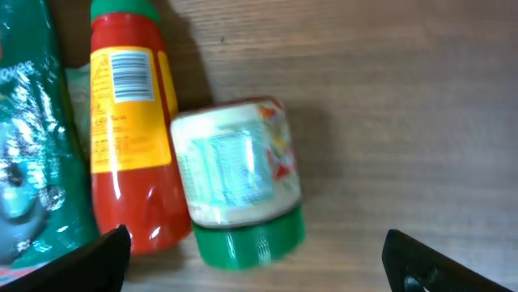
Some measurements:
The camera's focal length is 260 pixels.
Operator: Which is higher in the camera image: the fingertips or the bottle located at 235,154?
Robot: the bottle located at 235,154
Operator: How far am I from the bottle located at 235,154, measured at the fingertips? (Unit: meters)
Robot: ~0.043 m
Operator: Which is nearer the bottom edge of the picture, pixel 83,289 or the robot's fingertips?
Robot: pixel 83,289
